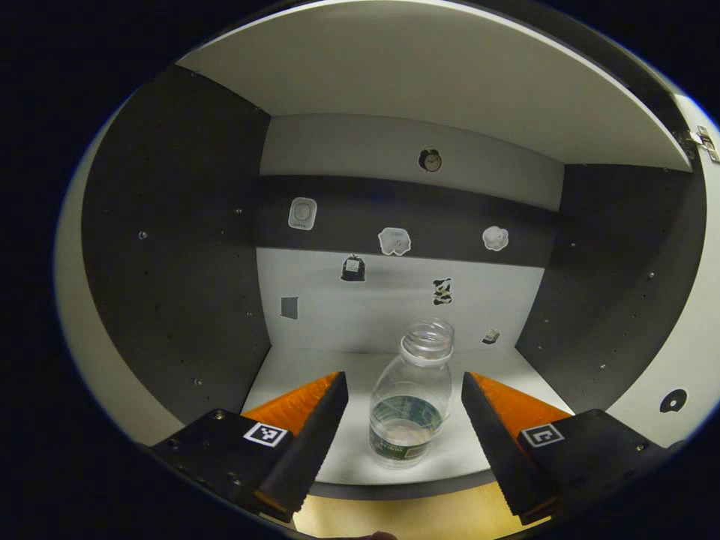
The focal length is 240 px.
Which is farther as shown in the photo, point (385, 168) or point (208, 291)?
point (385, 168)

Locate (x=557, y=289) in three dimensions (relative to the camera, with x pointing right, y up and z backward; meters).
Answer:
(0.329, -0.038, -0.302)

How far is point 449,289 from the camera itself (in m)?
0.358

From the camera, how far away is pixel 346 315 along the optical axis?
0.373 m

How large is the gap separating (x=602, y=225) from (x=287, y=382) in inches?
21.15

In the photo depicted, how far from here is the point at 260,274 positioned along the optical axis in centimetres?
35.3

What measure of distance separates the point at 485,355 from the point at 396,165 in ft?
1.326

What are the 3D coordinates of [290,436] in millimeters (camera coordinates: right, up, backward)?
(-34, -79, -76)

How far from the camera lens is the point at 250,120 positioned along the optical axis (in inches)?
8.94

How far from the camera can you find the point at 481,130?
0.855 feet

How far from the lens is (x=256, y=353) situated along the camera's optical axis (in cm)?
33.1

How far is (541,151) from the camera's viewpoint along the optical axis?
26.2cm

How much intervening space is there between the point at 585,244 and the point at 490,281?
0.586ft

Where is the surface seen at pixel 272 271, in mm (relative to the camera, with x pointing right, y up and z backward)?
(-134, -3, -350)

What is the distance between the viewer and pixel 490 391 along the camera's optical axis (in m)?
0.107

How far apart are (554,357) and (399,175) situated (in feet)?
1.359

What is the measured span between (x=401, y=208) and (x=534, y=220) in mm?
232

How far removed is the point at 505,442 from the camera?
6.1cm

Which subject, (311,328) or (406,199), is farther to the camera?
(311,328)

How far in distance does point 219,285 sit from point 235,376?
13.3 centimetres

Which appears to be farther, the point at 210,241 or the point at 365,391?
the point at 365,391
